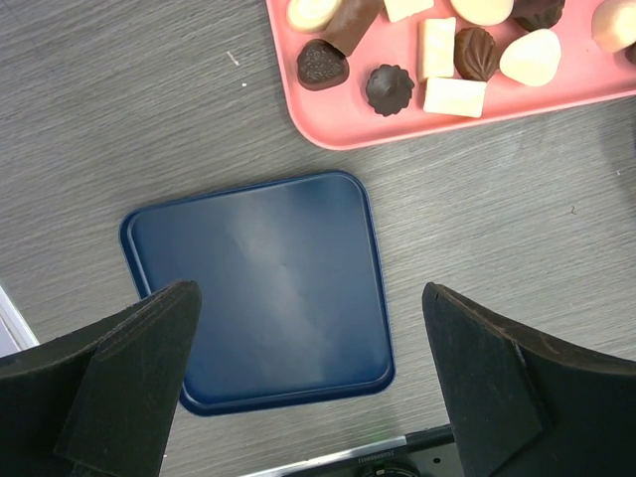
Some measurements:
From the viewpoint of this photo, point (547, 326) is 30.6 cm away.
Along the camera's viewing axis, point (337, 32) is 23.2 cm out.
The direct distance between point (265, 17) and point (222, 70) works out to 4.4 cm.
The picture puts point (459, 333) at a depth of 11.3 cm.
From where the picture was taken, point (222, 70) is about 25.8 cm away.
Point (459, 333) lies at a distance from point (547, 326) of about 24.2 cm.
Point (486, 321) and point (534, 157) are 21.3 cm apart.
